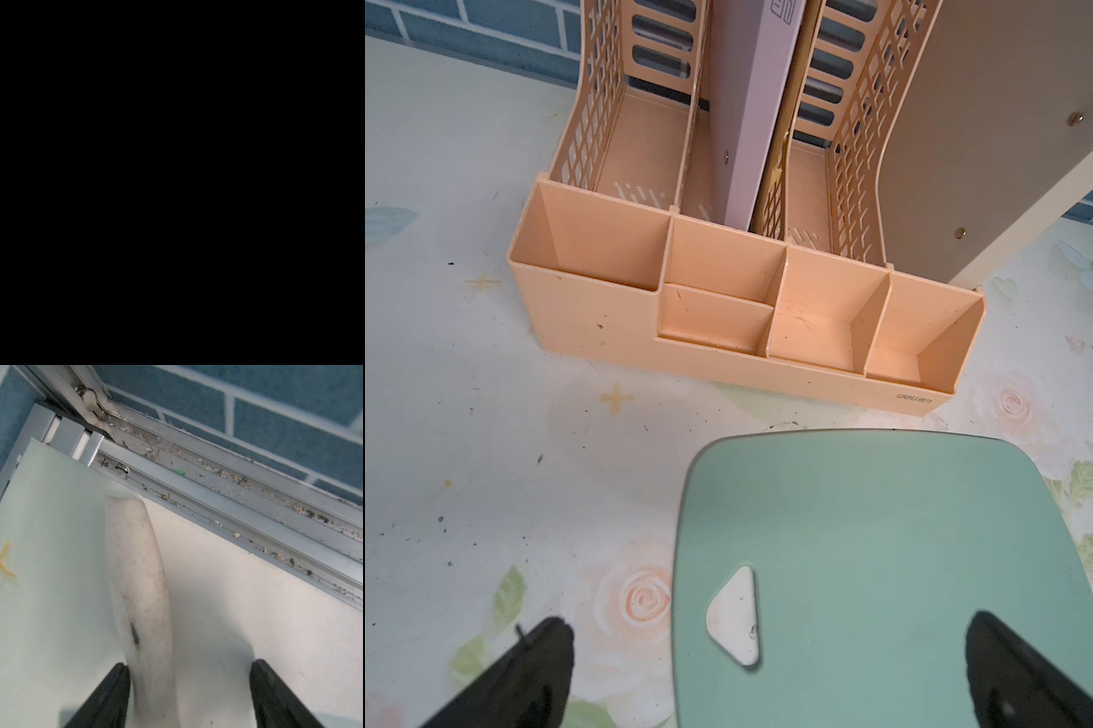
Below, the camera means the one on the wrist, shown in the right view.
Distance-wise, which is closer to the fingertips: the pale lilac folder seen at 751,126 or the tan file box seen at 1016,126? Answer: the pale lilac folder
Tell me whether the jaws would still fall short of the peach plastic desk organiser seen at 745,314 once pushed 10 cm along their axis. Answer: yep
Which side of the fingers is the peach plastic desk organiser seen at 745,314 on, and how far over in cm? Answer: left: 1.6 cm
